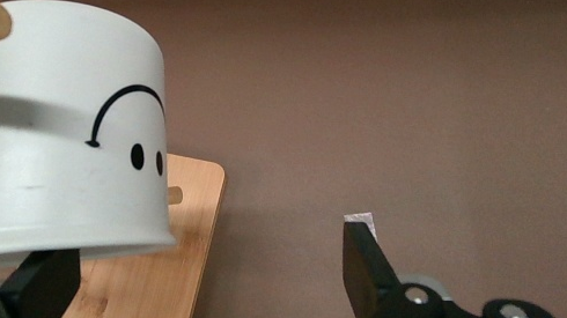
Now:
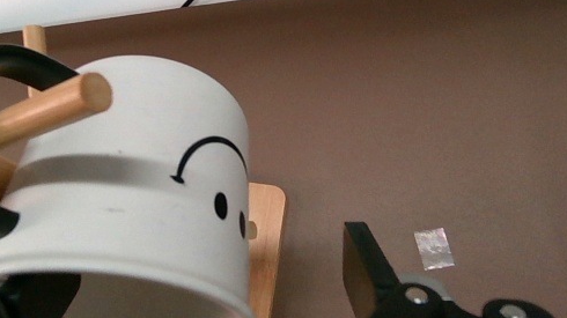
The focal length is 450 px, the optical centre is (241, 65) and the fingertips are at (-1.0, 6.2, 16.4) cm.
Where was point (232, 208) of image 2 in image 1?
[144, 156]
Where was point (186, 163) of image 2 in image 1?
[105, 115]
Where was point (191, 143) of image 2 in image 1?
[111, 93]
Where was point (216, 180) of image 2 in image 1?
[135, 132]
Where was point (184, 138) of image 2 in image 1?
[104, 86]
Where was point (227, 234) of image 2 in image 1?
[143, 183]
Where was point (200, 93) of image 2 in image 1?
[123, 39]
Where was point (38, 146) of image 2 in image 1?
out of view
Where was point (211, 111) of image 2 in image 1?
[133, 59]
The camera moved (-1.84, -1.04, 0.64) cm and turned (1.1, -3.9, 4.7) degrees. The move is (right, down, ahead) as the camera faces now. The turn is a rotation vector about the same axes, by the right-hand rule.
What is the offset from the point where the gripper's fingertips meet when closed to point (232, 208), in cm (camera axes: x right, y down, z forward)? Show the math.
Same point in image 1: (144, 156)
Lens distortion: small
Without the rotation = (144, 156) rotated by (-1.1, 3.9, -4.7) degrees = (183, 170)
Shift in x = 183 - 232 = -49 px
Pixels from centre = 183 - 241 = -58 px
Depth = (focal length * move right - pixels from centre * move ahead) / shift = (450 * (-1.84) - (-58) * 0.64) / (-49) = (-828 - (-37.12)) / (-49) = -790.88 / (-49) = 16.1 cm
Right of the camera = (x - centre x) * depth / focal length = (232 - 241) * 16.1 / 450 = -0.3 cm
Down from the camera = (y - centre y) * depth / focal length = (208 - 65) * 16.1 / 450 = 5.1 cm
From the fingertips = (right, down, depth) - fingertips = (-0.3, 5.1, 16.1) - (-1.0, 6.2, 16.4) = (0.7, -1.1, -0.3) cm
Is that point where the fingertips would close? maybe
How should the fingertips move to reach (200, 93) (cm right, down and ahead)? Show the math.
Same point in image 1: (123, 39)
Lens distortion: small
Without the rotation = (123, 39) rotated by (-1.1, 3.9, -4.7) degrees = (154, 56)
Shift in x = 154 - 200 = -46 px
Pixels from centre = 154 - 241 = -87 px
Depth = (focal length * move right - pixels from centre * move ahead) / shift = (450 * (-1.84) - (-87) * 0.64) / (-46) = (-828 - (-55.68)) / (-46) = -772.32 / (-46) = 16.8 cm
Right of the camera = (x - centre x) * depth / focal length = (200 - 241) * 16.8 / 450 = -1.5 cm
Down from the camera = (y - centre y) * depth / focal length = (93 - 65) * 16.8 / 450 = 1.0 cm
From the fingertips = (right, down, depth) - fingertips = (-1.5, 1.0, 16.8) - (-1.0, 6.2, 16.4) = (-0.5, -5.2, 0.4) cm
Is that point where the fingertips would close? no
